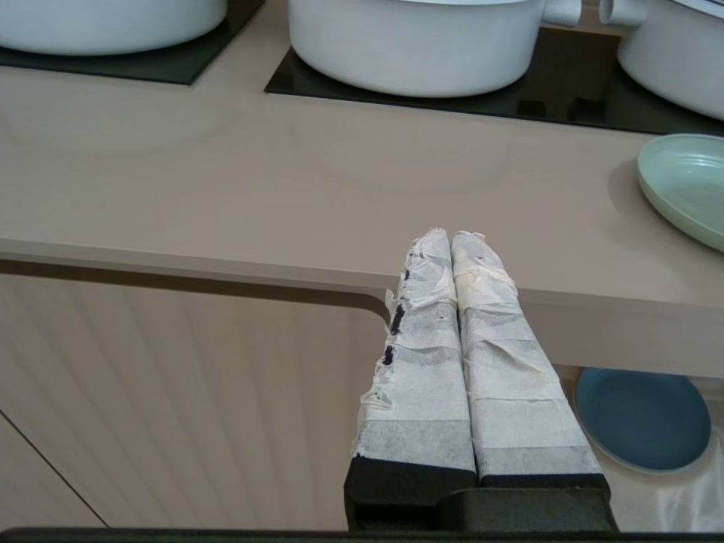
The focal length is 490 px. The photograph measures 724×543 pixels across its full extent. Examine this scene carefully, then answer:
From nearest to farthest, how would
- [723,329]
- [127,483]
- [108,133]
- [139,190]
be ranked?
[723,329], [139,190], [108,133], [127,483]

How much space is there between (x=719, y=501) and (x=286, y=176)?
0.73m

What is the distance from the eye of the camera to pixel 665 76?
0.57 metres

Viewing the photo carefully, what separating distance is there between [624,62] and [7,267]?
0.72m

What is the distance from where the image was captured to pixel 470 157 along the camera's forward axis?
477 millimetres

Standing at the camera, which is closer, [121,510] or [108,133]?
[108,133]

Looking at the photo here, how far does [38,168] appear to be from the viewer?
17.41 inches

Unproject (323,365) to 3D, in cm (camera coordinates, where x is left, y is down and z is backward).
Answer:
(3.2, 8.0, -42.5)

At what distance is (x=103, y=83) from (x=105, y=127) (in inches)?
3.84

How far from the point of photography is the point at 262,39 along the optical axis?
667 millimetres

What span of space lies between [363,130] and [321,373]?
24.7cm

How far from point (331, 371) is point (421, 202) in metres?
0.17

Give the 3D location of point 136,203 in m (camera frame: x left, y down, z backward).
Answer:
(0.178, -0.054, -0.410)

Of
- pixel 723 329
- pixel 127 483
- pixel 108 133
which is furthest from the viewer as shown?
pixel 127 483

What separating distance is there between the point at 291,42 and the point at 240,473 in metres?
0.52

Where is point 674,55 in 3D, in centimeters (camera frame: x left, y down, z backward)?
(-37.2, -25.8, -55.5)

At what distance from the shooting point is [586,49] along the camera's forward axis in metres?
0.69

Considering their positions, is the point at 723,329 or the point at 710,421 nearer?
the point at 723,329

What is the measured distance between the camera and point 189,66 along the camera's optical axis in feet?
1.93

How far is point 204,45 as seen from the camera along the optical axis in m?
0.63

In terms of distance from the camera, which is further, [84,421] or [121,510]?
[121,510]

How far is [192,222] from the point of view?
394 mm

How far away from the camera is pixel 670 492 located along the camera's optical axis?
0.63 meters
